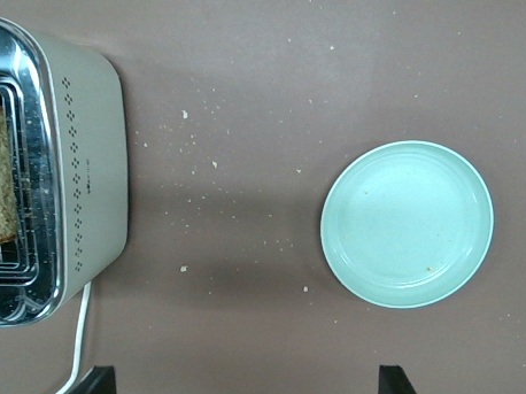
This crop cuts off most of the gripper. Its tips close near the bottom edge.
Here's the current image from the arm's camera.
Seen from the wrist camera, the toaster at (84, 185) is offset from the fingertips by 161 millimeters left.
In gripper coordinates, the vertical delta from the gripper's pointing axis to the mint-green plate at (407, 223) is 11 millimeters up.
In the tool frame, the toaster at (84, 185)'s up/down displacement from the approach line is 61 millimeters up.
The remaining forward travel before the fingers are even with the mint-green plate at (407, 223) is 368 millimeters.
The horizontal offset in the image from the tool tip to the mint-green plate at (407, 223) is 164 millimeters right.
